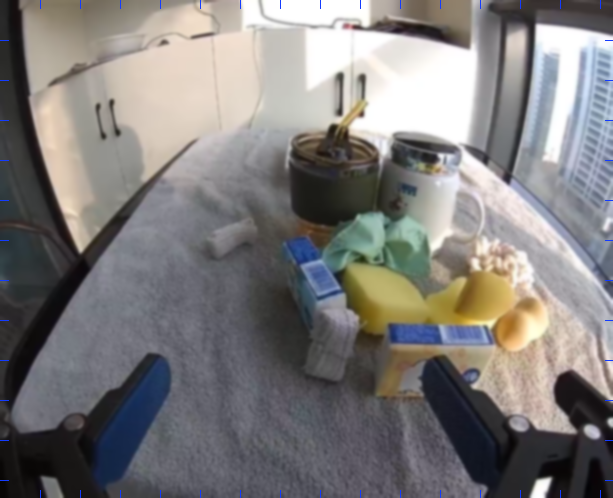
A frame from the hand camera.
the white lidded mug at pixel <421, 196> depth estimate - 27 cm.
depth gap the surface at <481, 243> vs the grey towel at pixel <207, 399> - 9 cm.
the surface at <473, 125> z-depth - 81 cm.
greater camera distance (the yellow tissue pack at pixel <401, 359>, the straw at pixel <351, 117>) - The straw.
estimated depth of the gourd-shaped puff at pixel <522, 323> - 20 cm.
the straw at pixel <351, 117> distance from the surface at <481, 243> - 18 cm.
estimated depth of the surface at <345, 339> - 19 cm.
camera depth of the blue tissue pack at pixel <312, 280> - 21 cm.
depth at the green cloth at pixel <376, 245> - 25 cm.
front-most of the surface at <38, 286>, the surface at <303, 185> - The surface at <303, 185>.
